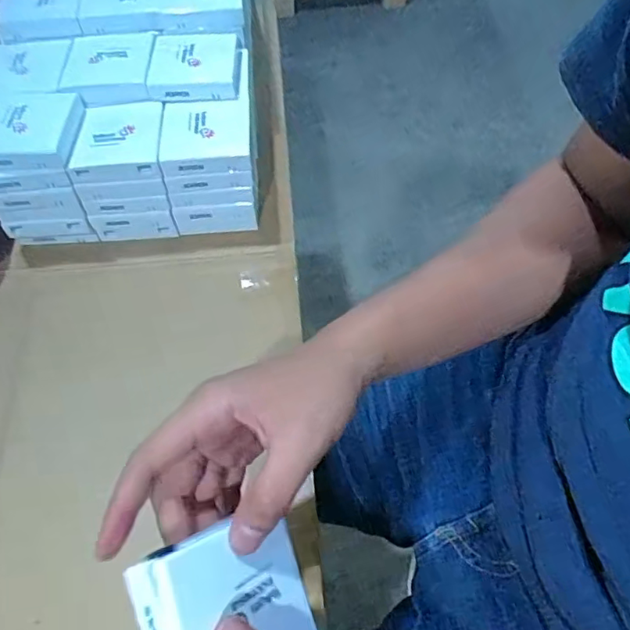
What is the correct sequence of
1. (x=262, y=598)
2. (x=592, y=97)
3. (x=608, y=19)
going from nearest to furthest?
(x=262, y=598)
(x=608, y=19)
(x=592, y=97)

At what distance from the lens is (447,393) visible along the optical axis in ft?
1.367

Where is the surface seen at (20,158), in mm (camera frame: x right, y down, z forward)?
(-262, -139, 482)

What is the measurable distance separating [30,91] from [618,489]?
57.0cm

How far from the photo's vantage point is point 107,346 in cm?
56.8

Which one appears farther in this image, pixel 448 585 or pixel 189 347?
pixel 189 347

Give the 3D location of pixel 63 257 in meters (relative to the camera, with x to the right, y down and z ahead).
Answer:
(-0.265, -0.061, 0.571)

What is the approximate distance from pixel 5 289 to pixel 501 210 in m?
0.480

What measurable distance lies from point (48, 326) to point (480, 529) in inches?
17.81

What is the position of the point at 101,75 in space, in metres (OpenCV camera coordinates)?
(-0.209, -0.235, 0.531)

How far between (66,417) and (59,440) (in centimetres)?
2.5

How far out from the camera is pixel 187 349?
1.875 ft

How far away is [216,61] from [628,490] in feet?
1.700

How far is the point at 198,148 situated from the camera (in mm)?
539

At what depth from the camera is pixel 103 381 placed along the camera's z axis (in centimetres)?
57.1

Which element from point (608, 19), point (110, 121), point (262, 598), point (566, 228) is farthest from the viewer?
point (110, 121)

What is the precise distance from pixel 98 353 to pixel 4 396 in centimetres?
10.0

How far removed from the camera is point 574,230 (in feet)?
1.260

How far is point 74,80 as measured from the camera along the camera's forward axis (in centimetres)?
52.8

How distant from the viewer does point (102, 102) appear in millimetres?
535

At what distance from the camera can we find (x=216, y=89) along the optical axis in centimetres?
52.7

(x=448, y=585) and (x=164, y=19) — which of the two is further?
(x=164, y=19)

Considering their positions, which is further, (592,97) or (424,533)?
(424,533)
